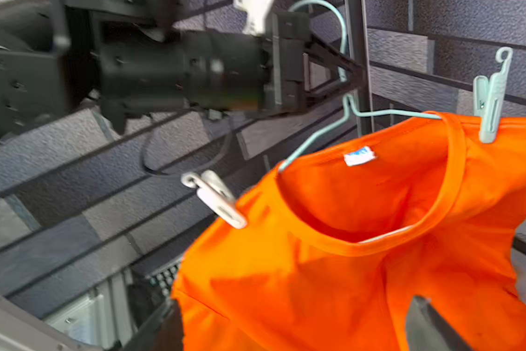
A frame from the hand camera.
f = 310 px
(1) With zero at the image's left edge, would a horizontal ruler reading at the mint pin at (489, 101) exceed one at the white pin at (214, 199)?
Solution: yes
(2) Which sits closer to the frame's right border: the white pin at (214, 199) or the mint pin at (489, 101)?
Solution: the mint pin
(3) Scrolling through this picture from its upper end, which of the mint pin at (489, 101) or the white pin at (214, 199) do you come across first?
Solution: the mint pin
